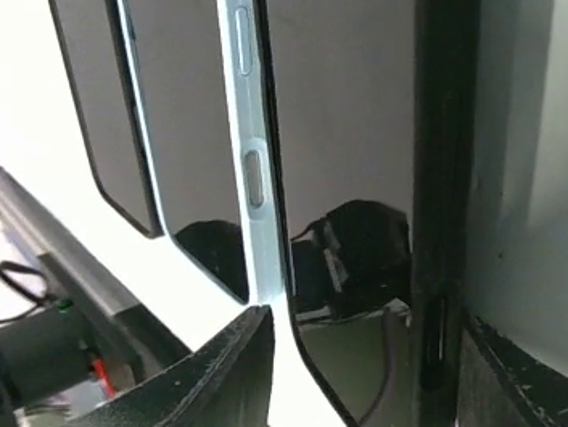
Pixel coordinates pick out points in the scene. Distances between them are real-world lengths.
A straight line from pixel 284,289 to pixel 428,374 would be 8 cm long.
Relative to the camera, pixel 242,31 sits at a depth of 18 cm.
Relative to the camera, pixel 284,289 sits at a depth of 22 cm.
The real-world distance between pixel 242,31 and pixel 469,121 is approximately 8 cm.
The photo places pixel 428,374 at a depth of 14 cm.
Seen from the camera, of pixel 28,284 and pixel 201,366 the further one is pixel 28,284.
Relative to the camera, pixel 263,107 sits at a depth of 18 cm.
